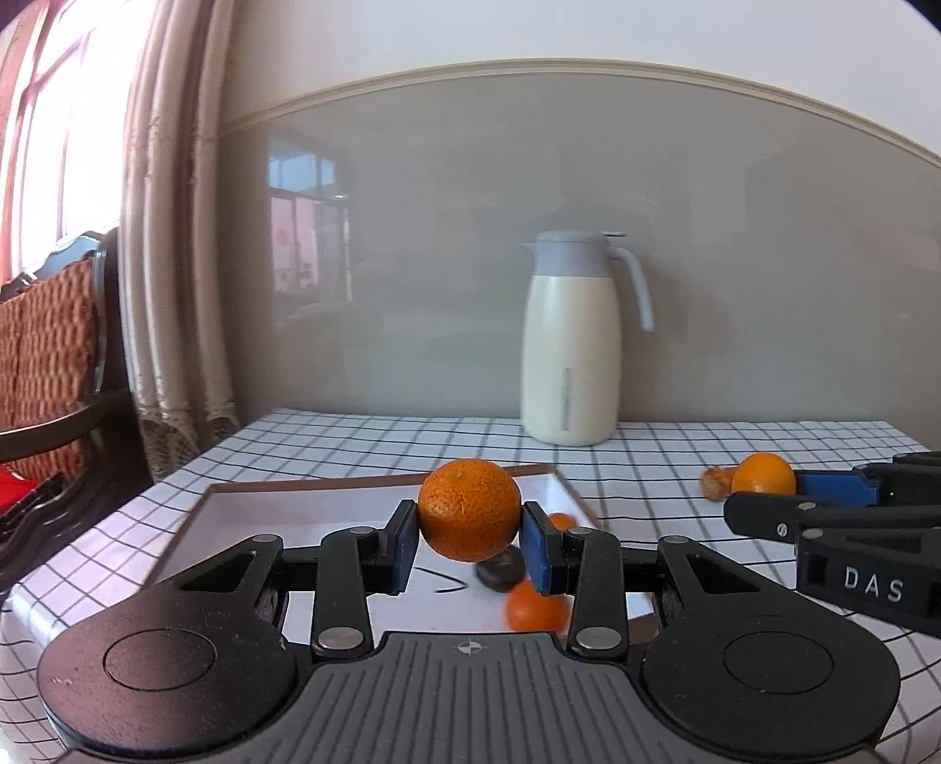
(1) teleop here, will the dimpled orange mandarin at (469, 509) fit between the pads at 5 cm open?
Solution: Yes.
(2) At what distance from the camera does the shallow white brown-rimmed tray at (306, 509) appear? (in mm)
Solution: ~384 mm.
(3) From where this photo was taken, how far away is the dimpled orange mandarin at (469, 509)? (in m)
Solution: ~0.140 m.
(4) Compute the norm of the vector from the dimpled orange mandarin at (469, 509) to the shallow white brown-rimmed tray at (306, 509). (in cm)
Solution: ~29.5 cm.
